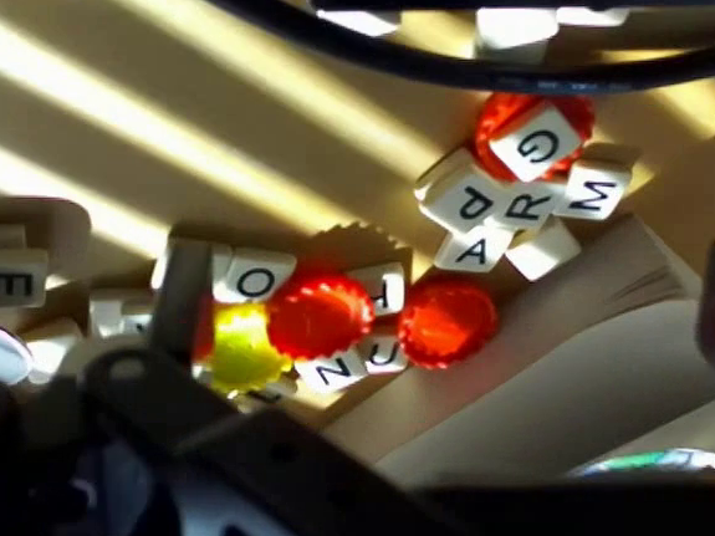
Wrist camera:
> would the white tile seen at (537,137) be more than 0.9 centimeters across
yes
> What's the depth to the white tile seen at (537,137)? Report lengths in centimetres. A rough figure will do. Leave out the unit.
23
